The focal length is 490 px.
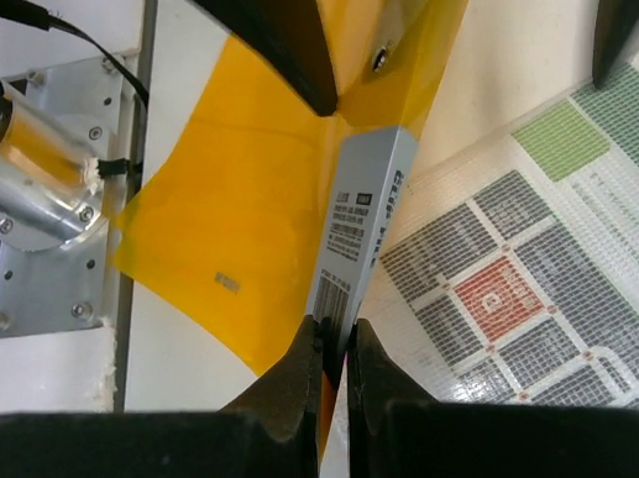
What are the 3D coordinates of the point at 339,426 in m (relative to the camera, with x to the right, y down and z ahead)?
(0.010, 0.096, 0.245)

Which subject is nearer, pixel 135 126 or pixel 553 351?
pixel 553 351

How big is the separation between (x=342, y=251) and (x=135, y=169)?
237 millimetres

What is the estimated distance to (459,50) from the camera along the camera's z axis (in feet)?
0.99

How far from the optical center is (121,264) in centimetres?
30.9

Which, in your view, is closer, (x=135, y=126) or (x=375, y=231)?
(x=375, y=231)

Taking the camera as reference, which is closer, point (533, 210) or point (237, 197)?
point (533, 210)

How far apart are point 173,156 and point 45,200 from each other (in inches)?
3.21

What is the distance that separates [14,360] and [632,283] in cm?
35.5

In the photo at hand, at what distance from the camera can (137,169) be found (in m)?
0.34

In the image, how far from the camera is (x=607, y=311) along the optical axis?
233 mm

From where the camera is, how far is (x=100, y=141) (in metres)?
0.33

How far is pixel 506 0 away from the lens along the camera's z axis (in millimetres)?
307

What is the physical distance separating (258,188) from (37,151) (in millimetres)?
123

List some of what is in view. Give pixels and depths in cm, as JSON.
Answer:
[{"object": "slim grey barcode-labelled pack", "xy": [361, 221], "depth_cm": 13.9}]

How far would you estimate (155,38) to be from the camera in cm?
36.9

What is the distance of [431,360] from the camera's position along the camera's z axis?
245 mm

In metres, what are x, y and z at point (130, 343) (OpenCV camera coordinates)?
(-0.112, 0.063, 0.291)
